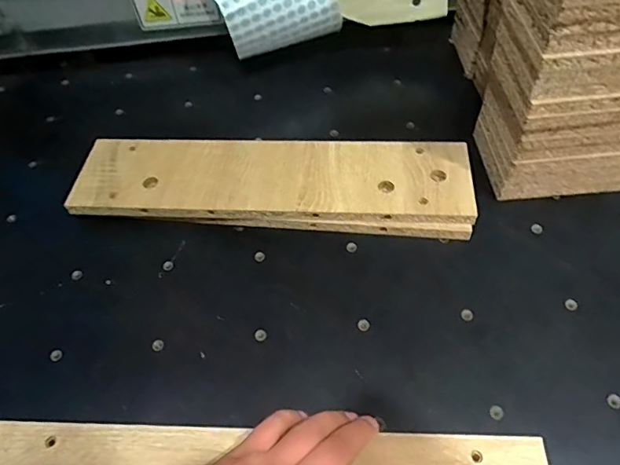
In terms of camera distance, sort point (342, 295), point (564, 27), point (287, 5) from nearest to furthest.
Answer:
point (564, 27) < point (342, 295) < point (287, 5)

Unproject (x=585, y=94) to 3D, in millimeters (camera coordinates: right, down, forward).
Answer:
(204, -102, 349)

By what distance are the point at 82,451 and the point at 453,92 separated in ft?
1.840

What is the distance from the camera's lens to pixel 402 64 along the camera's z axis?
1.939 ft

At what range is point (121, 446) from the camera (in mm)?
319

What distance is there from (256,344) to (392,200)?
16.9cm

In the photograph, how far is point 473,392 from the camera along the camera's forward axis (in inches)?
13.47

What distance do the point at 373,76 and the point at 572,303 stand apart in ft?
1.164

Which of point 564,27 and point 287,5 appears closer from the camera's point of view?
point 564,27

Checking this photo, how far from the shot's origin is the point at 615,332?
355 millimetres

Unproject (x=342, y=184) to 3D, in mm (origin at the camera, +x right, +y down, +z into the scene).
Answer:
(29, -44, 426)

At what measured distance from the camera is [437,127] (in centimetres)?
63.5

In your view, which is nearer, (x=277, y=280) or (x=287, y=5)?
(x=277, y=280)

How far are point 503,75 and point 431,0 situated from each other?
0.175 meters

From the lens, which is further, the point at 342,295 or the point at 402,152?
the point at 402,152

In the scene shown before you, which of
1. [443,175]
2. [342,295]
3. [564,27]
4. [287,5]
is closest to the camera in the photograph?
[564,27]

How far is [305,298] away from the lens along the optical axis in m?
0.389

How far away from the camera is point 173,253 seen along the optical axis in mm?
429

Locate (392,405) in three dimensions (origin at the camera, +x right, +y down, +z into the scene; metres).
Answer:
(0.059, 0.124, 0.337)

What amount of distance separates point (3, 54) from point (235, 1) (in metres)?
0.277

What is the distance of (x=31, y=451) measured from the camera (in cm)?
32.1

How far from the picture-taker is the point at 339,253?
0.414m

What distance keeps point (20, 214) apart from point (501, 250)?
0.451 m
